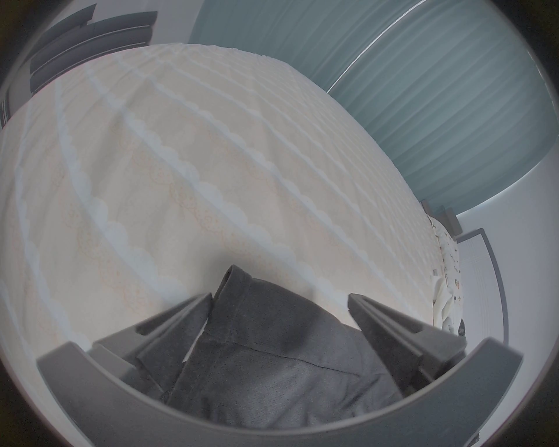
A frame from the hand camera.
(1) please estimate depth for the surface at <301, 134>
(1) 159 mm (2) 251 mm
Solution: 2
(2) depth check: the surface at <202, 297> vs the surface at <325, 254>, which is farther
(1) the surface at <325, 254> (2) the surface at <202, 297>
Solution: 1
(3) Depth-wise, the surface at <199, 123> or the surface at <406, 137>: which comes first?
(1) the surface at <406, 137> (2) the surface at <199, 123>
Solution: 2
(4) Depth to the surface at <413, 204>, please.
(1) 666 mm (2) 1324 mm (3) 2633 mm (4) 5236 mm
Solution: 1
(5) How far from the surface at <343, 177> is the surface at <301, 134>?
(1) 111 mm (2) 203 mm (3) 370 mm (4) 61 mm
Solution: 1
(6) please estimate depth for the surface at <343, 177>
(1) 604 mm (2) 262 mm (3) 917 mm (4) 398 mm
Solution: 2
(7) Work out how far the surface at <413, 204> is from the surface at <199, 123>.
(1) 994 mm (2) 4121 mm (3) 2024 mm
Solution: 1
(8) distance the surface at <202, 297> and the surface at <406, 137>
(1) 726 mm (2) 169 mm (3) 350 mm (4) 1505 mm
Solution: 4
